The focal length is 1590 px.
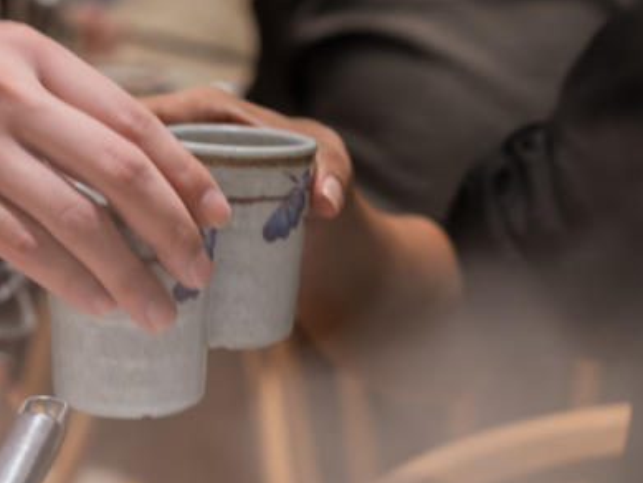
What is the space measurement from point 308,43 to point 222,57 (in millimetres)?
1152

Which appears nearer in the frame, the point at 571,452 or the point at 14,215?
the point at 14,215

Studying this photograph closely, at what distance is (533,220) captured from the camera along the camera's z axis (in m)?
1.36

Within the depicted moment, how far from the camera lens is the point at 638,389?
132 cm

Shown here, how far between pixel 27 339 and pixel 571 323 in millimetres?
481

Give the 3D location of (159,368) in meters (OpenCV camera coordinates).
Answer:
(-0.08, 0.07, 0.81)

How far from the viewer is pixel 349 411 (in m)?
2.38

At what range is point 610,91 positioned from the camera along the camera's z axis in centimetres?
134

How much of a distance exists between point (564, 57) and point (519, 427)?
2.54ft

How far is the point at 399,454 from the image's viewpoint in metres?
2.31

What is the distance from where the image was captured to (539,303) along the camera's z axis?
4.52 ft

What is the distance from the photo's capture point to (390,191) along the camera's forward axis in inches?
79.4

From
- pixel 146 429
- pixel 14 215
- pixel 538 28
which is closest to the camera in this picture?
pixel 14 215

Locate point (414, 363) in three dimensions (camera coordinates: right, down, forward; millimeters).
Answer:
(79, 105, 1388)

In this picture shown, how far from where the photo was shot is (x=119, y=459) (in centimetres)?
315

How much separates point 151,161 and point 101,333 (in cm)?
10

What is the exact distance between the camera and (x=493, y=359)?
1.41m

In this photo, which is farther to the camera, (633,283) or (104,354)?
(633,283)

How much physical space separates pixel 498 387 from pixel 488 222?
0.95 feet

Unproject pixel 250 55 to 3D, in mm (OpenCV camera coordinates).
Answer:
(-147, -385, 3276)

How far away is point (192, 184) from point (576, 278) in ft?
2.11

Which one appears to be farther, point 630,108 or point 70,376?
point 630,108

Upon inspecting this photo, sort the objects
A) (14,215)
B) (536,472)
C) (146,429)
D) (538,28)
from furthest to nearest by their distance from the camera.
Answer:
(146,429) > (538,28) > (536,472) > (14,215)
